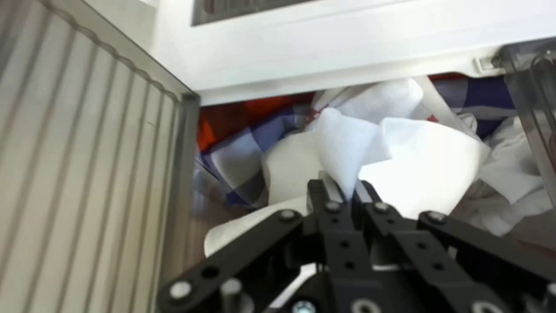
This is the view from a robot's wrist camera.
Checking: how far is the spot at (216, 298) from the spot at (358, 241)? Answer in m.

0.045m.

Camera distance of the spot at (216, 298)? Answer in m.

0.085m.

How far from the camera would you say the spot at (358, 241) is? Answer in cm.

10.0cm.

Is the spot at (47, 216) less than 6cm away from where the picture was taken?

No.

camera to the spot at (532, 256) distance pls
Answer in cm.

10.0cm.

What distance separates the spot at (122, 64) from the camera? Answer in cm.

17.9cm.

